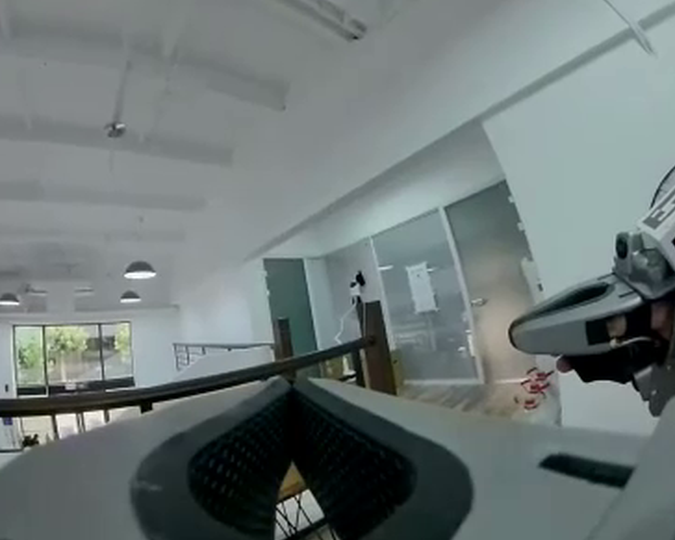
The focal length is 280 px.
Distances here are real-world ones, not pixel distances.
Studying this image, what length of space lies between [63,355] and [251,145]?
6.532 meters

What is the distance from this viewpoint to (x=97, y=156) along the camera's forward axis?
290.2 centimetres

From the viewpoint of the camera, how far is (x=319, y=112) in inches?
100.21

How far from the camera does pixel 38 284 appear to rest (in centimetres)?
418.2

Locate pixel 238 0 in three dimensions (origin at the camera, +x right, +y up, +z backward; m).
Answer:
(-0.732, 2.221, -1.623)

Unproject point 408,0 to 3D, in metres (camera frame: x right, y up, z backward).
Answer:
(0.679, 2.150, -1.720)

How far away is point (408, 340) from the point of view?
4.473 metres

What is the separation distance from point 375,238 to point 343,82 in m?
2.865

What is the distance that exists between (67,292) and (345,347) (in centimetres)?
667.5

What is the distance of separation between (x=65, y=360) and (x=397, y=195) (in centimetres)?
788.7

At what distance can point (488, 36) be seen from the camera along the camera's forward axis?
1.385 m

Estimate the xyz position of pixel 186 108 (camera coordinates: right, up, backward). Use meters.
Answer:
(-1.764, 1.939, -2.720)

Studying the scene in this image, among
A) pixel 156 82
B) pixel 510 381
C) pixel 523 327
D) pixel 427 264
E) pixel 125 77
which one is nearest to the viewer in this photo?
pixel 523 327

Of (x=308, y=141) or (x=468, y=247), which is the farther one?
(x=468, y=247)

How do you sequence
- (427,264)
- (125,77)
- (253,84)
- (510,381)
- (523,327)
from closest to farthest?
(523,327) → (125,77) → (253,84) → (510,381) → (427,264)

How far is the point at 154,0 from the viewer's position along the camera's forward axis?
1362 millimetres

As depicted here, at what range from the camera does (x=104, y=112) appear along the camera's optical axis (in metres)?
2.310

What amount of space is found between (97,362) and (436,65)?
321.39 inches

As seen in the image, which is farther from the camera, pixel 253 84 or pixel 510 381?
pixel 510 381

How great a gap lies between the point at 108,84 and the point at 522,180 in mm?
3772

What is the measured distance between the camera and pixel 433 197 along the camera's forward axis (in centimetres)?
396.6

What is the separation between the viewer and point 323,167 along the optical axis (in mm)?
2551
